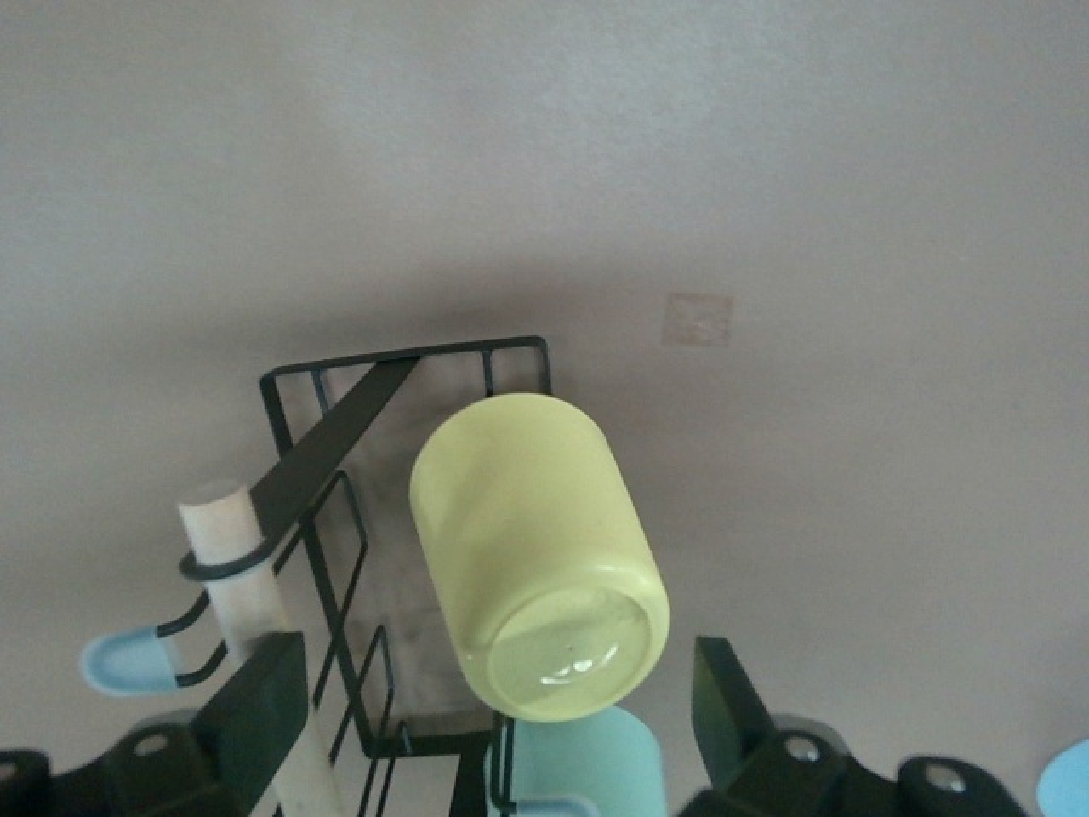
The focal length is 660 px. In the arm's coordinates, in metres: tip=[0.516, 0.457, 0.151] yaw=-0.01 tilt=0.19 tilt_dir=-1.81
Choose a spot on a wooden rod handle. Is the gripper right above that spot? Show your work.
Wooden rod handle: at (249, 606)
Where the gripper would land: (508, 630)
Gap right in the image ≈ -0.052 m
Gap up in the image ≈ 0.024 m
Image right, in the arm's axes = (cos(yaw), sin(yaw)) = (cos(-0.01), sin(-0.01)) = (1.000, -0.010)
Image up, in the arm's axes = (-sin(yaw), cos(yaw)) = (0.010, 1.000)
Move = gap right · image right + gap up · image up = -0.052 · (1.000, -0.010) + 0.024 · (0.010, 1.000) = (-0.052, 0.025) m
Target = tip + move = (0.516, 0.457) + (-0.052, 0.025) = (0.464, 0.482) m
Length of the move = √((-0.052)² + 0.025²) = 0.058 m
Lined up (within 0.02 m)? 0.058 ≥ 0.02, so no
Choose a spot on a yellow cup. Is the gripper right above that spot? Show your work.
Yellow cup: at (536, 552)
Where the gripper would land: (508, 630)
Gap right in the image ≈ 0.007 m
Gap up in the image ≈ 0.018 m
Image right, in the arm's axes = (cos(yaw), sin(yaw)) = (cos(-0.01), sin(-0.01)) = (1.000, -0.010)
Image up, in the arm's axes = (-sin(yaw), cos(yaw)) = (0.010, 1.000)
Move = gap right · image right + gap up · image up = 0.007 · (1.000, -0.010) + 0.018 · (0.010, 1.000) = (0.007, 0.018) m
Target = tip + move = (0.516, 0.457) + (0.007, 0.018) = (0.523, 0.475) m
Length of the move = √(0.007² + 0.018²) = 0.019 m
Lined up (within 0.02 m)? 0.019 < 0.02, so yes
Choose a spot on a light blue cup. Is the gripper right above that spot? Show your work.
Light blue cup: at (579, 768)
Where the gripper would land: (508, 630)
Gap right in the image ≈ 0.019 m
Gap up in the image ≈ -0.092 m
Image right, in the arm's axes = (cos(yaw), sin(yaw)) = (cos(-0.01), sin(-0.01)) = (1.000, -0.010)
Image up, in the arm's axes = (-sin(yaw), cos(yaw)) = (0.010, 1.000)
Move = gap right · image right + gap up · image up = 0.019 · (1.000, -0.010) + (-0.092) · (0.010, 1.000) = (0.018, -0.092) m
Target = tip + move = (0.516, 0.457) + (0.018, -0.092) = (0.534, 0.365) m
Length of the move = √(0.018² + (-0.092)²) = 0.094 m
Lined up (within 0.02 m)? 0.094 ≥ 0.02, so no
